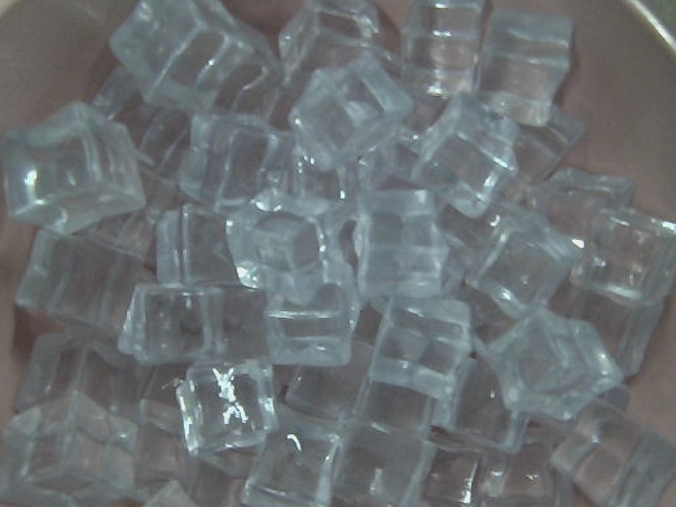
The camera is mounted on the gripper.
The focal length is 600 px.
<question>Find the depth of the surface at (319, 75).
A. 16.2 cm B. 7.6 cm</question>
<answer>A</answer>
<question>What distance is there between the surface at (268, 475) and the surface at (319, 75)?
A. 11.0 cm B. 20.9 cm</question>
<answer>A</answer>
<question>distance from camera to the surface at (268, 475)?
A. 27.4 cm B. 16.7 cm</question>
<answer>B</answer>
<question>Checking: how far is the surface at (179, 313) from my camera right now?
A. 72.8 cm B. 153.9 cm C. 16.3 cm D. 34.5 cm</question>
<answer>C</answer>
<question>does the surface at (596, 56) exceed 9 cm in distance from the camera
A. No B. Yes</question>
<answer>B</answer>
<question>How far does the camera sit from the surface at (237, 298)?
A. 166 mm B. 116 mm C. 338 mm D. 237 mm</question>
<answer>A</answer>
